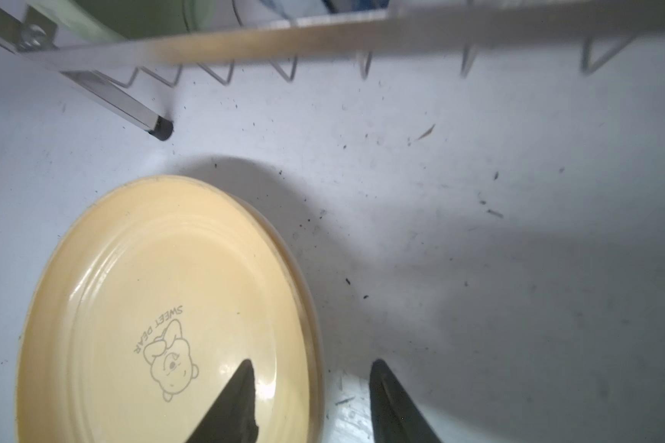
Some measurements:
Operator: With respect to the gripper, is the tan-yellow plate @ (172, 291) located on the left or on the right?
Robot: Left.
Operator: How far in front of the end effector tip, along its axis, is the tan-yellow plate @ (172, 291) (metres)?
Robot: 0.067 metres.
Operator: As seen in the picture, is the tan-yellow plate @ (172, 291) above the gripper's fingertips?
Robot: Yes.
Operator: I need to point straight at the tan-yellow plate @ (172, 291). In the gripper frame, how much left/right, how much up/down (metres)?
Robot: 0.087 metres left, 0.021 metres down.
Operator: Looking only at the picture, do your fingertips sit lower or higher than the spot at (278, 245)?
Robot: Lower.
